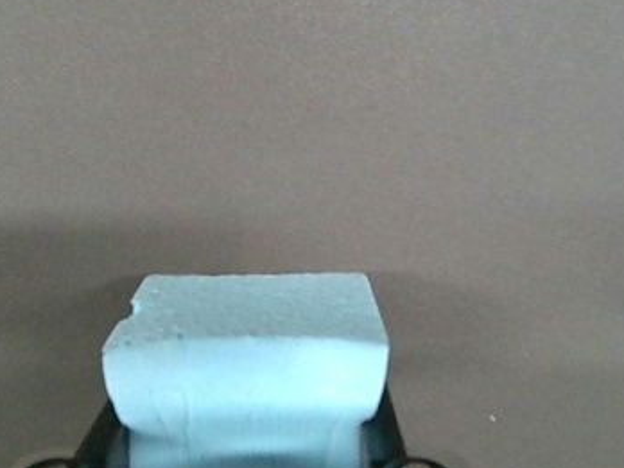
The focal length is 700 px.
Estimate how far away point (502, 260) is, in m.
0.22
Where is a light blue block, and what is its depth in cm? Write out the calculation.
Location: (244, 379)
Edge pixels: (131, 441), (357, 441)
Apparent size = 357 - 131 = 226 px
True size: about 4.4 cm
Depth = focal length * true size / apparent size = 700 * 4.4 / 226 = 13.6 cm
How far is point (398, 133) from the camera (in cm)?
20.7
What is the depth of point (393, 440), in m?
0.13
